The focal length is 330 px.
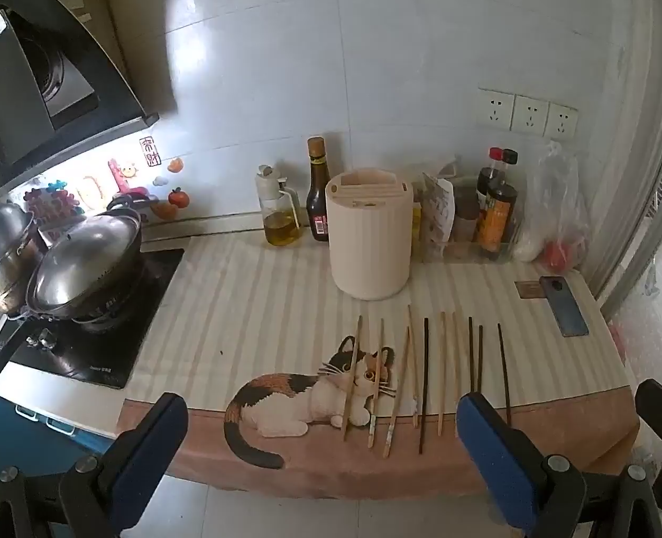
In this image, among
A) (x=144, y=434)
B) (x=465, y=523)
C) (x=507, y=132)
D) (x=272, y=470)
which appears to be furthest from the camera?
(x=465, y=523)

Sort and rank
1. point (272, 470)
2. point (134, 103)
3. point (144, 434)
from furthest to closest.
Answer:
1. point (134, 103)
2. point (272, 470)
3. point (144, 434)

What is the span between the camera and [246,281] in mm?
661

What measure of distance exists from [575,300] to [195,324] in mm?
789

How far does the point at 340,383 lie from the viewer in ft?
1.58

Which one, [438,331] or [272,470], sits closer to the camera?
[272,470]

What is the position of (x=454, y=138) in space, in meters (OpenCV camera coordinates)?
(0.258, -0.279, 0.608)

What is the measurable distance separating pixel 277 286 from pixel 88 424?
0.48 meters

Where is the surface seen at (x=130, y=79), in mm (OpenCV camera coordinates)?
(-417, -417, 504)

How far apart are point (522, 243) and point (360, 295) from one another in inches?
14.30

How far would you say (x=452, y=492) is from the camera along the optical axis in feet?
1.40

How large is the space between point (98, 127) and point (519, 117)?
34.19 inches

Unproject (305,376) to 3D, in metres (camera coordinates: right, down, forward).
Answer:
(-0.041, 0.171, 0.495)

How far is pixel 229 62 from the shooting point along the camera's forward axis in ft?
1.67

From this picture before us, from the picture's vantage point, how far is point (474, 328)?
20.96 inches

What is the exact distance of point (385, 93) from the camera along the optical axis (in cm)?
55.6

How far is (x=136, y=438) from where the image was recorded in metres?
0.07

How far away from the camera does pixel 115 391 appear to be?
48.1cm

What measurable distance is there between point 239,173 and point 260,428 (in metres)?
0.54

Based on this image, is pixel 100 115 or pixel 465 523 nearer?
pixel 100 115

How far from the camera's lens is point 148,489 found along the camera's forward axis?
6.9 centimetres

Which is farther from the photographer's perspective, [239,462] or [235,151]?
[235,151]

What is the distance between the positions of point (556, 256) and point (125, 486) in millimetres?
747
